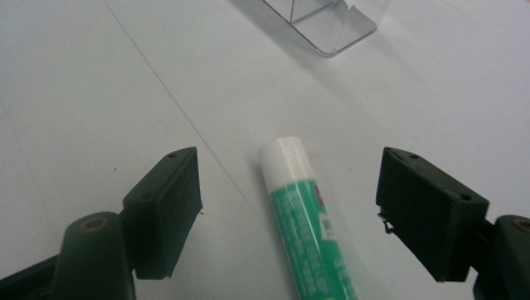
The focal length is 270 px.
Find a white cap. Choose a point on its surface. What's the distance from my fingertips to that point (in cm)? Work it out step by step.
Where the fingertips would meet: pixel (286, 165), depth ~ 11.2 cm
White cap: pixel (284, 160), depth ~ 13.4 cm
Forward = object depth - fingertip depth = 13.4 - 11.2 = 2.2 cm
Right of the fingertips ~ 0.1 cm
Down from the fingertips ~ -0.1 cm
Straight-line distance = sqrt(forward**2 + right**2 + down**2) = sqrt(2.2**2 + 0.1**2 + (-0.1)**2) = 2.2 cm
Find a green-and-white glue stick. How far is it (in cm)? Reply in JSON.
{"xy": [323, 280], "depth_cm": 11.2}
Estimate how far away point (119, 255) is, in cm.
5.4
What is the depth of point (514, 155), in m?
0.168
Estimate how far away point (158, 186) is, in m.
0.071
